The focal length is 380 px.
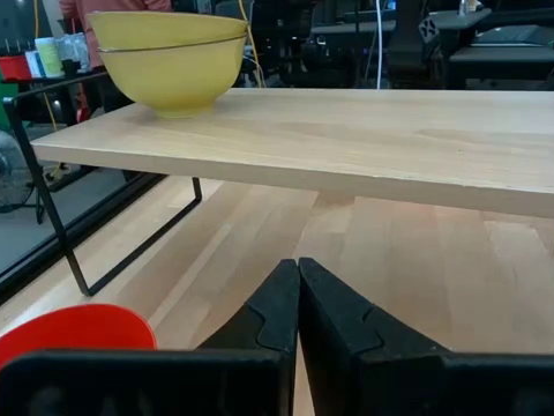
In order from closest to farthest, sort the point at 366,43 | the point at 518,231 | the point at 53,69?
the point at 518,231, the point at 366,43, the point at 53,69

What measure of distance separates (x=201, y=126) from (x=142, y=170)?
0.063 metres

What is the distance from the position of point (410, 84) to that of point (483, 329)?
19.30 inches

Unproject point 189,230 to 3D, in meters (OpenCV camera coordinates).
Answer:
(-0.104, 0.027, 0.440)

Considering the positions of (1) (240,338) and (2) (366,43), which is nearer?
(1) (240,338)

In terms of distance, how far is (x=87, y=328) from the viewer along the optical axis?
252 millimetres

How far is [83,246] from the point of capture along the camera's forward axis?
0.416 m

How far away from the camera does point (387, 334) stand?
2.51 inches

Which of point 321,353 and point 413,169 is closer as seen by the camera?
point 321,353

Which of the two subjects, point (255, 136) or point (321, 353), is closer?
point (321, 353)

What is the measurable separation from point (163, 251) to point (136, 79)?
204 millimetres

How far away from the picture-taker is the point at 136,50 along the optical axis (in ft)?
0.788

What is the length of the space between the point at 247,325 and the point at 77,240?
424 millimetres

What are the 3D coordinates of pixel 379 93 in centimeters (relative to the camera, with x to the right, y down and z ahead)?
(9.1, -10.3, 34.2)

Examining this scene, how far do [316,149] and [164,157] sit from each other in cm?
9.0

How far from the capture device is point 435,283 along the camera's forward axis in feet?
1.117

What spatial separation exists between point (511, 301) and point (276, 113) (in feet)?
0.812

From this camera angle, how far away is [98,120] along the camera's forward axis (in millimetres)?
305

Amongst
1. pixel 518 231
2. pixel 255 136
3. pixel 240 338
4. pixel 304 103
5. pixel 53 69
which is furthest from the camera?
pixel 53 69

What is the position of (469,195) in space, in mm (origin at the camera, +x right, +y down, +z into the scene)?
(84, -5, 169)

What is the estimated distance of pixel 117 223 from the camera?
460 mm

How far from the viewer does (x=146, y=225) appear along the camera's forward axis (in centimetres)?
45.2

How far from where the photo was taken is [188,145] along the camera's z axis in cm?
23.7
